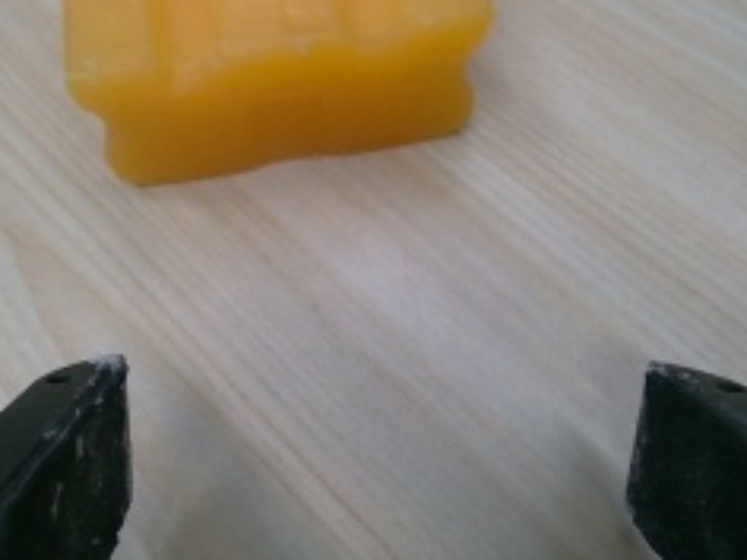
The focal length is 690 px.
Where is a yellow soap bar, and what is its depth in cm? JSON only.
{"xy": [245, 68], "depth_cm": 11.4}
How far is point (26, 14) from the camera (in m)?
0.16
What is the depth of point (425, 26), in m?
0.11
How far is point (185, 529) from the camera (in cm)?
11.4
